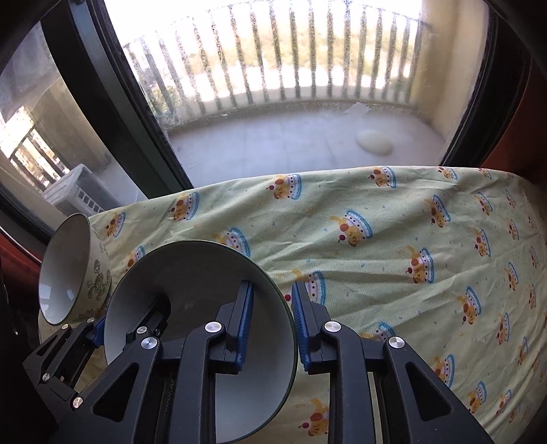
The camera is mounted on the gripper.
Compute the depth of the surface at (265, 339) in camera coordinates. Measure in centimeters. About 11.3 centimeters.
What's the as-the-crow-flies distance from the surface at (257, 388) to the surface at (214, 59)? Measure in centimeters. I'd say 42.5 centimeters.
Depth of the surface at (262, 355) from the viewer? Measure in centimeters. The camera is 11.1 centimeters from the surface at (262, 355).
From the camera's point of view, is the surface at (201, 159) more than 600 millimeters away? No
